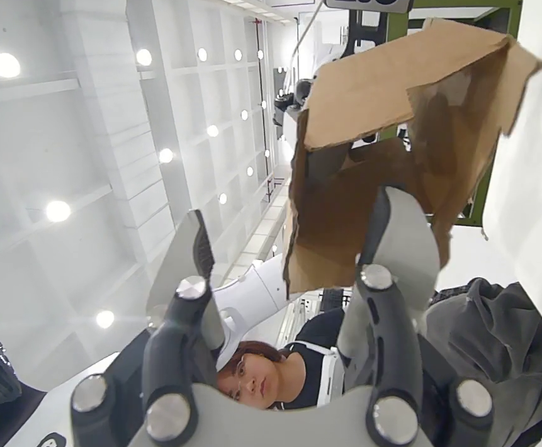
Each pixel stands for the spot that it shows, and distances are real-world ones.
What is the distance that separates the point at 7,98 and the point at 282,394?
14.808 ft

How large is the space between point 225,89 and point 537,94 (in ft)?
21.54

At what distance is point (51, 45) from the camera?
374.4cm

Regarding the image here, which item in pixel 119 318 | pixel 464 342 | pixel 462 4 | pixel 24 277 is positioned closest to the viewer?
pixel 464 342

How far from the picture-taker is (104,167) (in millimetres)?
4436

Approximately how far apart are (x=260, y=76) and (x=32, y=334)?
6.51 metres

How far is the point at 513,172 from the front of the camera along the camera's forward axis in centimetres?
41.9

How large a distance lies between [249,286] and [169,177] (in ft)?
17.36

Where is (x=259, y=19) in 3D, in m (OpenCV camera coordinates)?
(-0.360, -4.702, 6.680)

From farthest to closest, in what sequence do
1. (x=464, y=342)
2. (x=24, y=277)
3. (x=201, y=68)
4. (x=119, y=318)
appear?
(x=201, y=68)
(x=119, y=318)
(x=24, y=277)
(x=464, y=342)

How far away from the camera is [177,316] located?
0.08 meters

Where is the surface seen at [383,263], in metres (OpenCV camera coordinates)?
(0.035, 0.013, 0.094)

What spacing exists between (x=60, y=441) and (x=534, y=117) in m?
0.66

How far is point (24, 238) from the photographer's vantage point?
3750mm

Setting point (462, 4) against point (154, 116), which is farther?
point (154, 116)

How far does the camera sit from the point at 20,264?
148.48 inches

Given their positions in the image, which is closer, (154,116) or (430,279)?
(430,279)

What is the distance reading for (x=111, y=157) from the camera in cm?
426.7

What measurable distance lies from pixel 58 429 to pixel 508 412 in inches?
31.10

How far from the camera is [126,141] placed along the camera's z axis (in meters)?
4.39

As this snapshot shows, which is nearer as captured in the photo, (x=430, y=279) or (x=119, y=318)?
(x=430, y=279)

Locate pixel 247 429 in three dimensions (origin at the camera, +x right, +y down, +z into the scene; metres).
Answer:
(-0.005, 0.039, 0.058)

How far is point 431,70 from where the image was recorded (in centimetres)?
10.0
